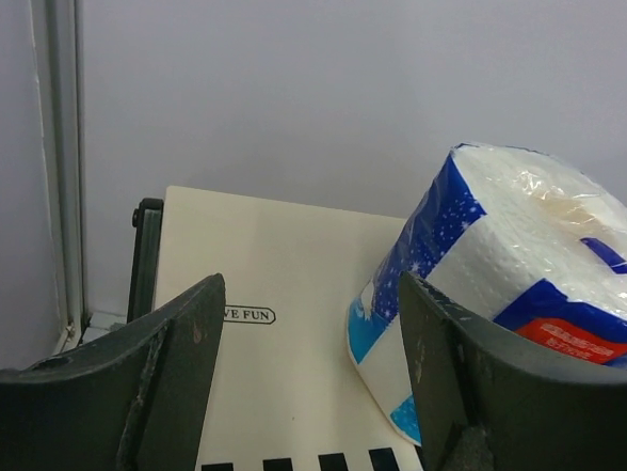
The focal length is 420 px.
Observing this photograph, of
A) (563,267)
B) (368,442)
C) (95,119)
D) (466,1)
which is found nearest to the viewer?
(563,267)

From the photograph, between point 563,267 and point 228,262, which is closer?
point 563,267

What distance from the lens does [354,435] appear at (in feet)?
0.620

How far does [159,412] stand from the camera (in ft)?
0.287

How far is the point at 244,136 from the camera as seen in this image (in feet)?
1.522

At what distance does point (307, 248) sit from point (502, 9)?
31.2 centimetres

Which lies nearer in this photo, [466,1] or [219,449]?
[219,449]

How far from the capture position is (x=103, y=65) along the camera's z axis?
1.333 feet

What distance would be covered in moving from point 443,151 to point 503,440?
1.494ft

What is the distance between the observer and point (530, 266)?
5.20 inches

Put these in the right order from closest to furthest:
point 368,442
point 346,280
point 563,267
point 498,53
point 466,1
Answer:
point 563,267 < point 368,442 < point 346,280 < point 466,1 < point 498,53

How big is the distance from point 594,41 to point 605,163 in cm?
16.4

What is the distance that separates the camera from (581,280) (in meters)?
0.133

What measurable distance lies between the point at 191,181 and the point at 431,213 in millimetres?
389

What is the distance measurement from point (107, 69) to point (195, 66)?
88 millimetres

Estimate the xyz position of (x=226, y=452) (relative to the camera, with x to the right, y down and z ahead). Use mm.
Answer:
(-34, 86, 165)

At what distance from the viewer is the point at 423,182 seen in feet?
1.687

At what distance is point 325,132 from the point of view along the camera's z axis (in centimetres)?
46.5

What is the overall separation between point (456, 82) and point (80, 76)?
0.382 meters

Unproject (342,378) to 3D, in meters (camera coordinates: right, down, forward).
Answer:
(0.015, 0.071, 0.208)

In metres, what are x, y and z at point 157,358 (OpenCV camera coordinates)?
(-0.032, 0.025, 0.087)

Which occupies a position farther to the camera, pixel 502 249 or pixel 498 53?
pixel 498 53

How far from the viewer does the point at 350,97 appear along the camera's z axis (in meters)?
0.439
